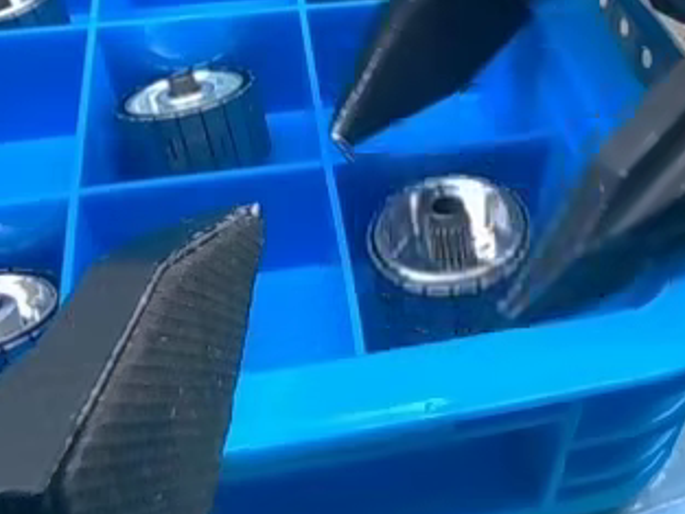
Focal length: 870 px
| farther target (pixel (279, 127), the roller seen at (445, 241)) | Pixel (279, 127). |
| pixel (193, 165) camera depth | 0.211 m. |
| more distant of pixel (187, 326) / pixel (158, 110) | Pixel (158, 110). |
